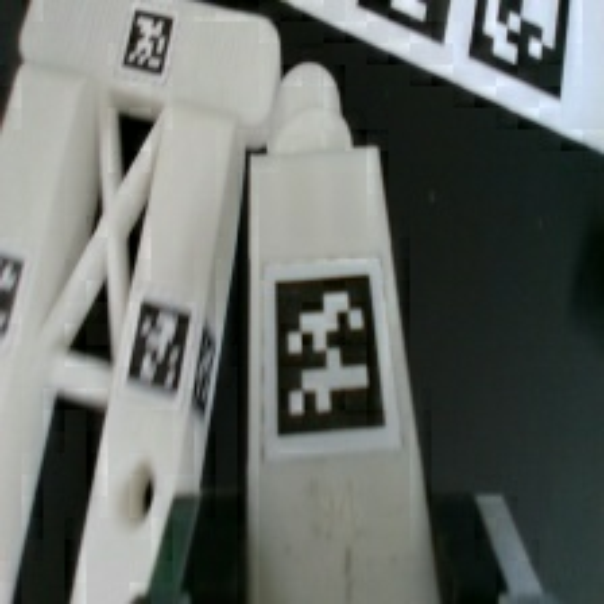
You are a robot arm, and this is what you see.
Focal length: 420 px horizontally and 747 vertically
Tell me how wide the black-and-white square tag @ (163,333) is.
19 mm

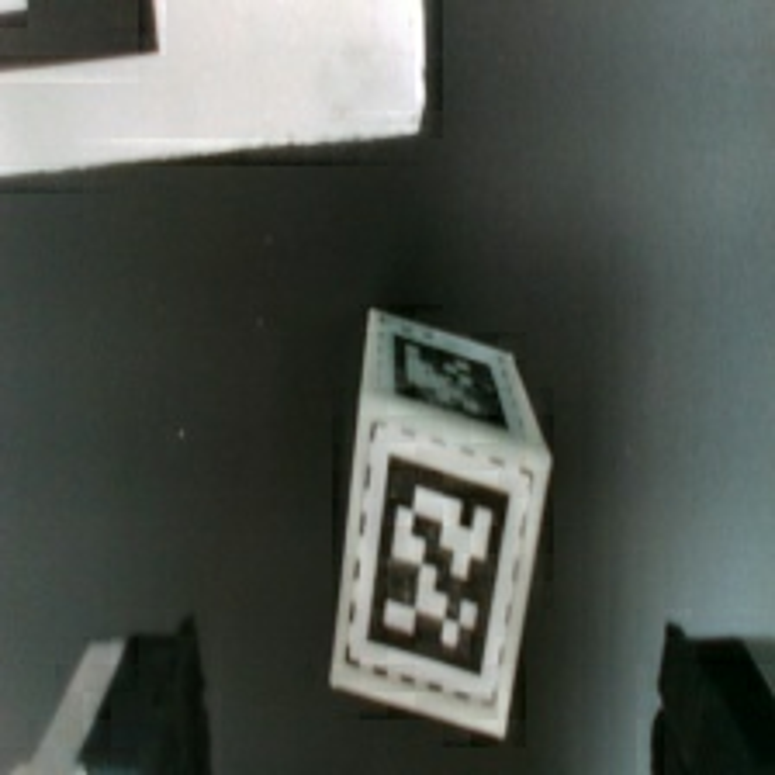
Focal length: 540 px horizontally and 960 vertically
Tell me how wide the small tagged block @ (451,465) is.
30 mm

